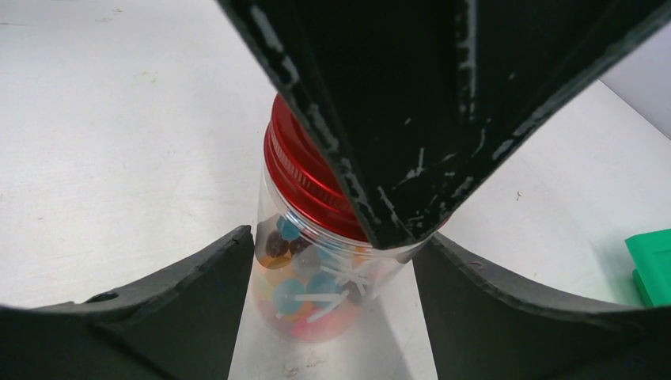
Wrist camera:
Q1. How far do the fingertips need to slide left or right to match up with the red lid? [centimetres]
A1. Left: 0.7 centimetres

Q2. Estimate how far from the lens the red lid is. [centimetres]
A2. ~8.4 centimetres

